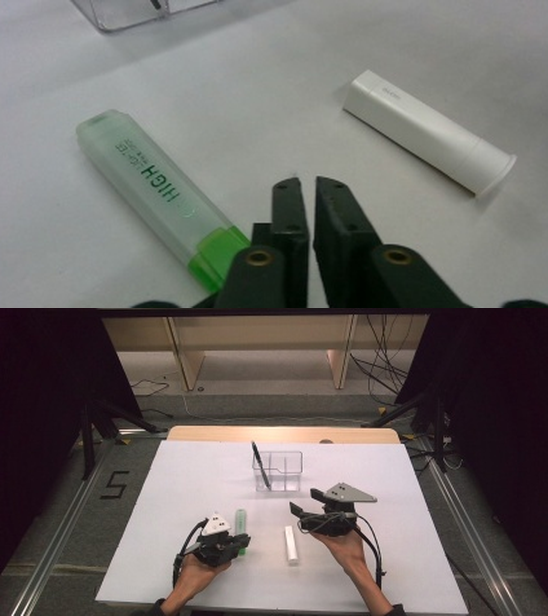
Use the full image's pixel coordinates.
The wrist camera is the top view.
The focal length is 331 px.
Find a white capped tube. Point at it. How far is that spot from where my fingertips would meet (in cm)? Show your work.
Where the fingertips would meet: at (308, 204), depth ≈ 11.4 cm
White capped tube: at (428, 132), depth ≈ 16.7 cm
Ahead = object depth - fingertip depth = 16.7 - 11.4 = 5.3 cm
Right of the fingertips ≈ 6.5 cm
Down from the fingertips ≈ -3.3 cm
Distance = √(ahead² + right² + down²) = √(5.3² + 6.5² + (-3.3)²) = 9.0 cm
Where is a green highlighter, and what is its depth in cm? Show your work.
Position in the image: (161, 195)
Edges: (139, 216), (185, 172)
Apparent size = √((185 - 139)² + (216 - 172)²) = 64 px
True size ≈ 2.5 cm
Depth = focal length × true size / apparent size = 331 × 2.5 / 64 = 12.9 cm
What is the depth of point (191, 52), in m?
0.200
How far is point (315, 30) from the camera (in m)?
0.235
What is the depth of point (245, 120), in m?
0.177
